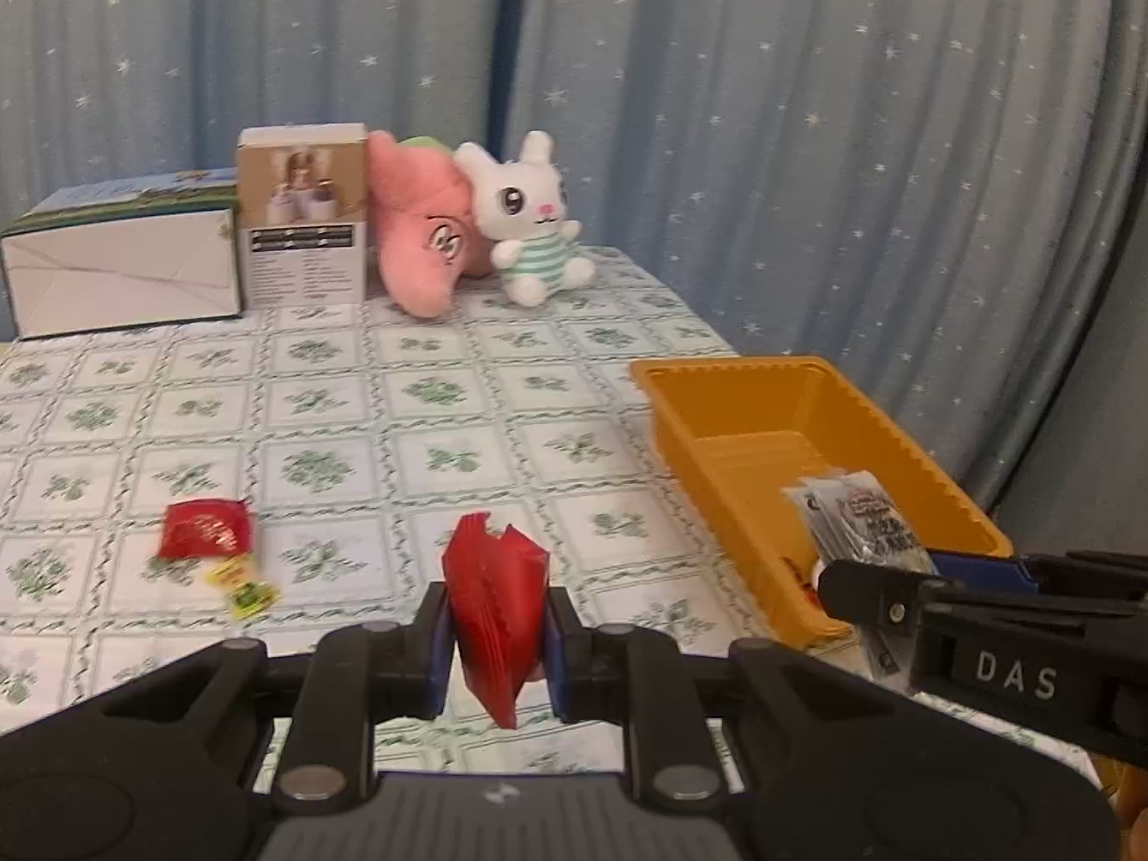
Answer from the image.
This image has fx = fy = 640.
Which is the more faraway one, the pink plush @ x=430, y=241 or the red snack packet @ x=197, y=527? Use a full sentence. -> In terms of distance to the camera, between the pink plush @ x=430, y=241 and the red snack packet @ x=197, y=527 the larger belongs to the pink plush.
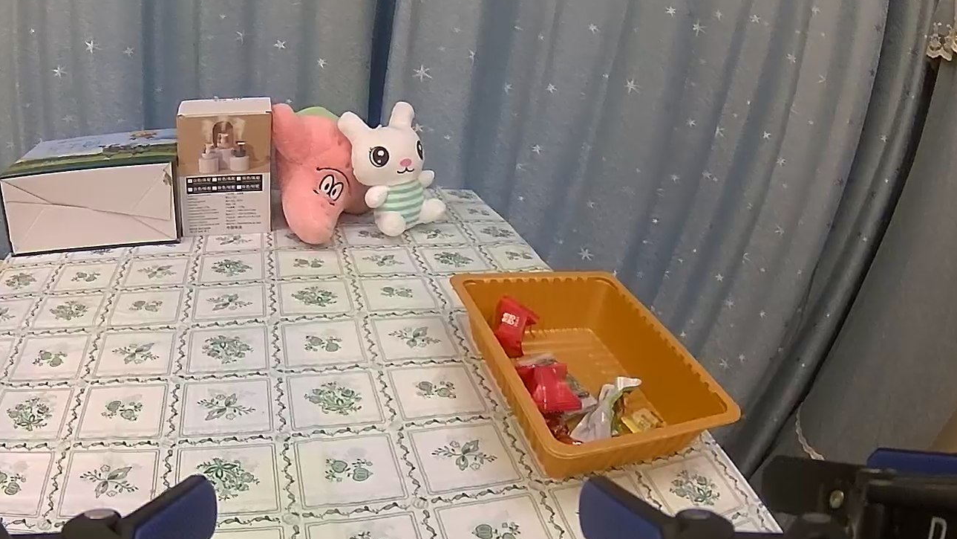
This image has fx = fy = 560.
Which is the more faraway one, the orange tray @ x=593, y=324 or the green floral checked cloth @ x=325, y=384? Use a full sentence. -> In terms of distance to the camera, between the orange tray @ x=593, y=324 and the green floral checked cloth @ x=325, y=384 the larger belongs to the orange tray.
